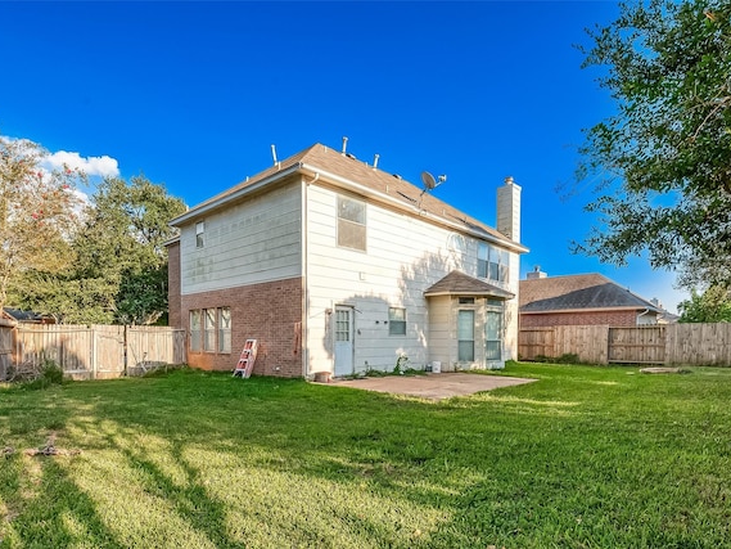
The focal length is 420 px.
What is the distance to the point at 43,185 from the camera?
1855 centimetres

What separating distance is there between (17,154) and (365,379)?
1799 cm

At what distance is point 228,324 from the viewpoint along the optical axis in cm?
1310

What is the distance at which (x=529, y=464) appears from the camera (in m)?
3.99

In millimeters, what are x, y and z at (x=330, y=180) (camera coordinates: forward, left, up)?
(10875, 919, 2452)

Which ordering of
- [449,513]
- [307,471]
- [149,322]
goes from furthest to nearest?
[149,322], [307,471], [449,513]

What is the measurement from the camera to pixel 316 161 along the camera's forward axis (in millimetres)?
11495

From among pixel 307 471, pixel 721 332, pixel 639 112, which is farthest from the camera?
pixel 721 332

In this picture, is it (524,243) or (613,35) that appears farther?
(524,243)

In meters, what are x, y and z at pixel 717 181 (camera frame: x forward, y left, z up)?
(3.91, -3.21, 0.85)

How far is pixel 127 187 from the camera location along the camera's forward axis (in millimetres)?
26205

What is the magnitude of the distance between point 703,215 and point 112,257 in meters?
26.9

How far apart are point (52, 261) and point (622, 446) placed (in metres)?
23.6

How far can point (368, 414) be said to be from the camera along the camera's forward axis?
637cm

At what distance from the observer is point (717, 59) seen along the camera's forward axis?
3.49 m

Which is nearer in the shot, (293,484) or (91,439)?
(293,484)

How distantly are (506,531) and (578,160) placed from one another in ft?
17.0

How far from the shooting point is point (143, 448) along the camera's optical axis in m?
4.44

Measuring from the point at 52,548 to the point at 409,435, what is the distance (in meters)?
3.58

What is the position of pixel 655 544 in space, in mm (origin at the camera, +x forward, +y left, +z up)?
(2570, -1747, -1627)

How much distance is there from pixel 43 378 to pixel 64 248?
13389 mm

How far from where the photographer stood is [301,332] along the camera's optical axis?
10455mm

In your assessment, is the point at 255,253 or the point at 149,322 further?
the point at 149,322
